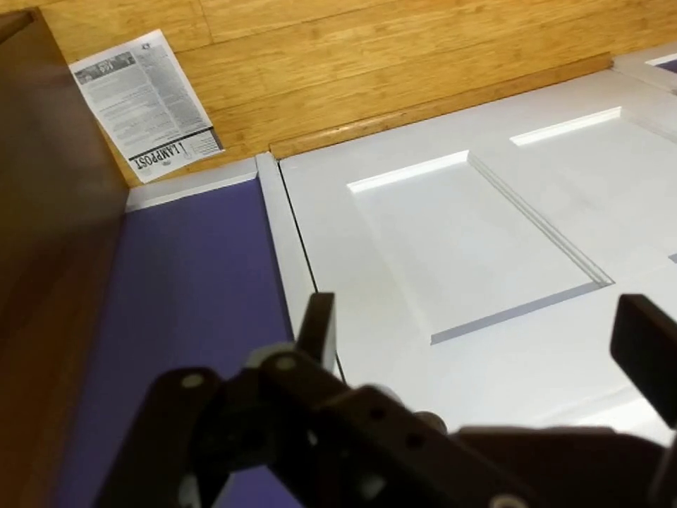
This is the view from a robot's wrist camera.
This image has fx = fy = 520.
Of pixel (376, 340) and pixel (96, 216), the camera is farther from pixel (96, 216).
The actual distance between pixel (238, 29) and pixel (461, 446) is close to 117.0 centimetres.
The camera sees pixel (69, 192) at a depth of 90.9 centimetres.
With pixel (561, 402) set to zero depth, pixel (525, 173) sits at 42.5 centimetres.
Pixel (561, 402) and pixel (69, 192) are 82.9 centimetres apart.
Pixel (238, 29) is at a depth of 111.2 centimetres.
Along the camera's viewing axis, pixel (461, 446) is 8.1 centimetres out.
